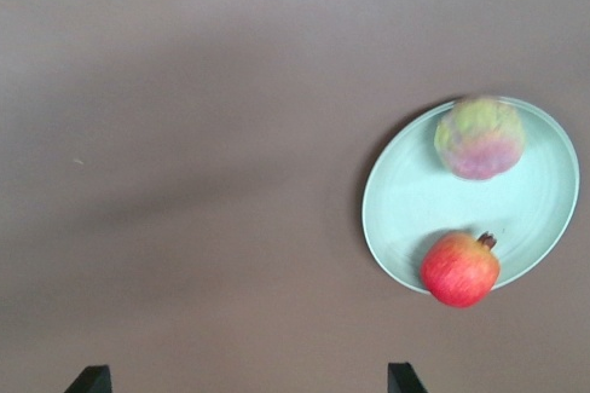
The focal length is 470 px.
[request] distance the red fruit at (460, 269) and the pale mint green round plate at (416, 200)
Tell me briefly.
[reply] Best guess: 0.083 m.
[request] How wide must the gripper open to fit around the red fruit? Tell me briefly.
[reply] 0.078 m or so.
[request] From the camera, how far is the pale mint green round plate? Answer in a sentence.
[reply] That's 0.499 m.
